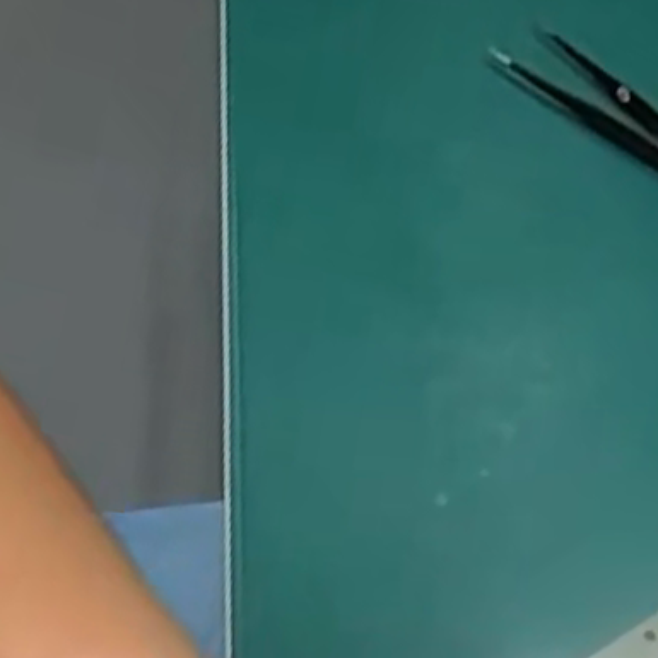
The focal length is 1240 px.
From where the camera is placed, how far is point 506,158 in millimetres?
401

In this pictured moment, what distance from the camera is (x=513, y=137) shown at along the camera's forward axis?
1.328 feet

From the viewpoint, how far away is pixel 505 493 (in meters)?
0.328

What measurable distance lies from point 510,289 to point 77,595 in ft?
0.554

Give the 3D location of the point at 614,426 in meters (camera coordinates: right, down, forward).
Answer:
(0.079, 0.027, 0.336)

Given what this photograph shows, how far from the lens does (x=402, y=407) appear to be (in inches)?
14.16

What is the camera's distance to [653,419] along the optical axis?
33.5cm

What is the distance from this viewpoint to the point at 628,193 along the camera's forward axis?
1.258 feet

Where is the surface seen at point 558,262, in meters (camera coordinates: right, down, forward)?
(0.069, -0.020, 0.371)

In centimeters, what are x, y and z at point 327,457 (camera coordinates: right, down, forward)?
(0.0, 3.8, 36.4)

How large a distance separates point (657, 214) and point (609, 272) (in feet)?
0.087

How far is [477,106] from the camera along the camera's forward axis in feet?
1.377

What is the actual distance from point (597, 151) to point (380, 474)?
13.0 centimetres

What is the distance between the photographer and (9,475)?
0.935 ft

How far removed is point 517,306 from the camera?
364 millimetres

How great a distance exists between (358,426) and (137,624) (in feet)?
0.427

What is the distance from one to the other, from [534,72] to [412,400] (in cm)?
12.6
